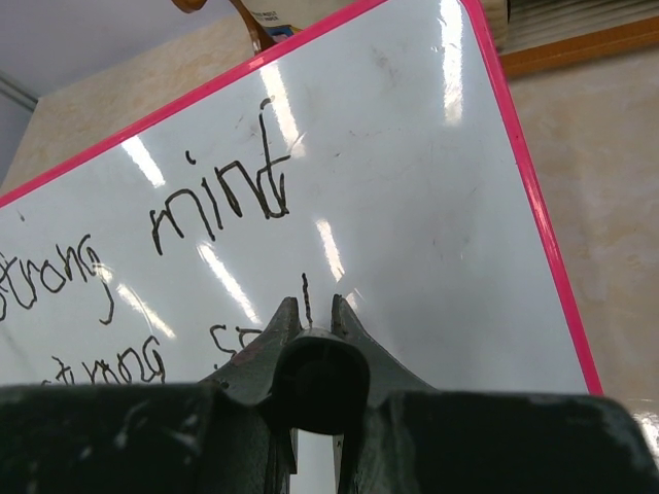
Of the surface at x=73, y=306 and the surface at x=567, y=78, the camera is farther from the surface at x=567, y=78.
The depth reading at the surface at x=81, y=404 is 3.8 centimetres.
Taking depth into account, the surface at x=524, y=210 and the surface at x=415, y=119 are 6.1 centimetres apart.
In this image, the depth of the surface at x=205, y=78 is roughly 57.7 centimetres.
